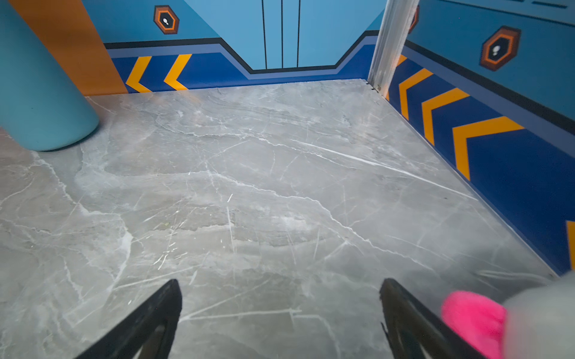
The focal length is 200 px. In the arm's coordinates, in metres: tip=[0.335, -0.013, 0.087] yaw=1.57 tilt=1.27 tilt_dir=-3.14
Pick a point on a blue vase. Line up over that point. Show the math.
Blue vase: pixel (48, 116)
Going straight down, the gripper lands at: (280, 327)
Offset right in the image ≈ -0.305 m
Offset up in the image ≈ 0.214 m
Image right, in the arm's axes = (cos(yaw), sin(yaw)) = (cos(1.57), sin(1.57)) = (0.001, 1.000)
Image up, in the arm's axes = (-sin(yaw), cos(yaw)) = (-1.000, 0.001)
Move = offset right × image right + offset up × image up = -0.305 × (0.001, 1.000) + 0.214 × (-1.000, 0.001) = (-0.214, -0.305) m
Target = tip + move = (0.335, -0.013) + (-0.214, -0.305) = (0.121, -0.318) m
Distance to move = √((-0.214)² + (-0.305)²) = 0.373 m
Lined up before moving (within 0.02 m)? 0.373 ≥ 0.02, so no
